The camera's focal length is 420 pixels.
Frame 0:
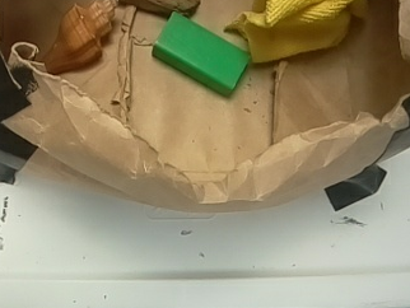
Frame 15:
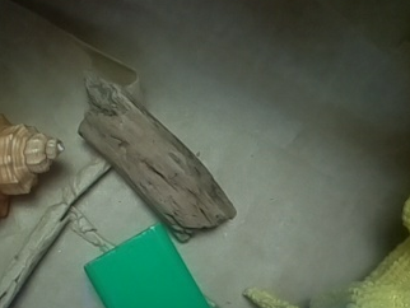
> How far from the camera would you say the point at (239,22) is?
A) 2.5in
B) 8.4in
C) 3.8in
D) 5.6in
D)
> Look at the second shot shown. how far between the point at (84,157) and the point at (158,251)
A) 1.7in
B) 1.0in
A)
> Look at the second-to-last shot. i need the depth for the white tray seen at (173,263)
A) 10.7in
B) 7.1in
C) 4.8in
A)
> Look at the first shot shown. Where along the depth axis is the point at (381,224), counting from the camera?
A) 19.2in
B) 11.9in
B)
